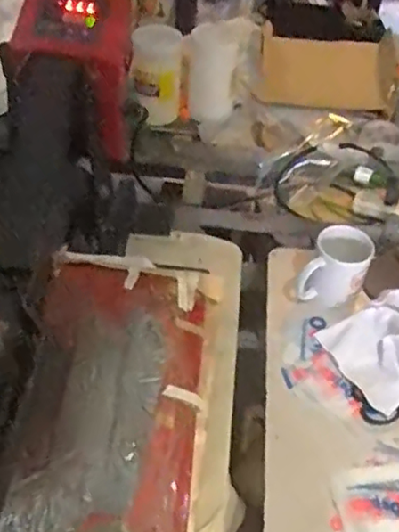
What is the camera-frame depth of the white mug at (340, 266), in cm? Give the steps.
Opposite edges: (357, 228), (321, 304)
Actual size parallel to the image plane ≈ 12.4 cm
Size in pixels = √((357 - 321)² + (304 - 228)²) = 84 px
Focal length ≈ 600 px
Distance = focal length · actual size / size in pixels = 600 · 12.4 / 84 = 88.6 cm
